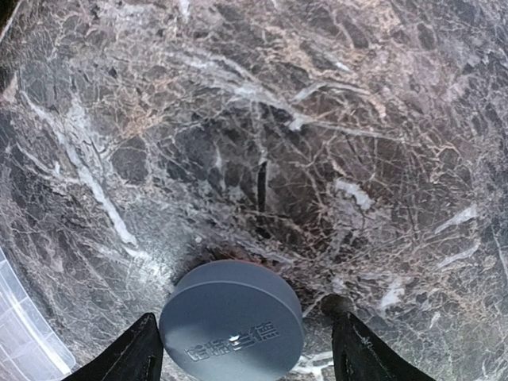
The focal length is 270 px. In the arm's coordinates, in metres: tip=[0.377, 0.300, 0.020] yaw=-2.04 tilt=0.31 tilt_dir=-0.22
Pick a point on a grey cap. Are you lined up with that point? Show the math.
Grey cap: at (230, 327)
Going straight down, the gripper lands at: (247, 329)
Error right in the image ≈ -0.004 m
Error up in the image ≈ 0.010 m
Image right, in the arm's axes = (cos(yaw), sin(yaw)) = (cos(-2.04), sin(-2.04)) = (-0.452, -0.892)
Image up, in the arm's axes = (-sin(yaw), cos(yaw)) = (0.892, -0.452)
Move = error right · image right + error up · image up = -0.004 · (-0.452, -0.892) + 0.010 · (0.892, -0.452) = (0.011, -0.001) m
Goal = tip + move = (0.377, 0.300) + (0.011, -0.001) = (0.388, 0.299) m
Distance to move = √(0.011² + (-0.001)²) = 0.011 m
Lined up (within 0.02 m)? 0.011 < 0.02, so yes
